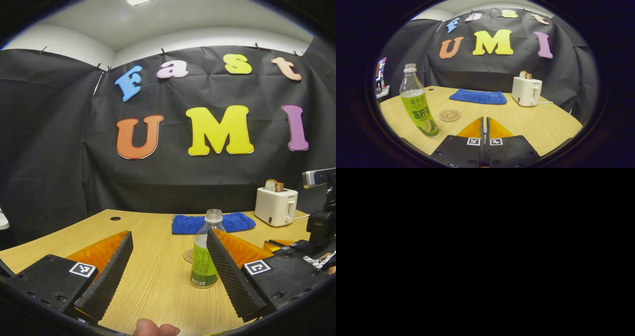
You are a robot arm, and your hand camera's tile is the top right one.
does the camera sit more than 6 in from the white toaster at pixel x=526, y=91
Yes.

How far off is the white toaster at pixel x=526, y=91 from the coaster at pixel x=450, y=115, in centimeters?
The vector from the coaster at pixel x=450, y=115 to the white toaster at pixel x=526, y=91 has a length of 37.6 cm.

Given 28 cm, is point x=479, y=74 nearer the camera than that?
No.

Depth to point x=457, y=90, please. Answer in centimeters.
From the lens, point x=457, y=90 is about 61.6 cm away.

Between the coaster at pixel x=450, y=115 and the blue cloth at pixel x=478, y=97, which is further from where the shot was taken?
Between the blue cloth at pixel x=478, y=97 and the coaster at pixel x=450, y=115, the greater distance from the camera belongs to the blue cloth.

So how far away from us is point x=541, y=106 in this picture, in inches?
Measured from the camera, point x=541, y=106 is 12.8 in away.

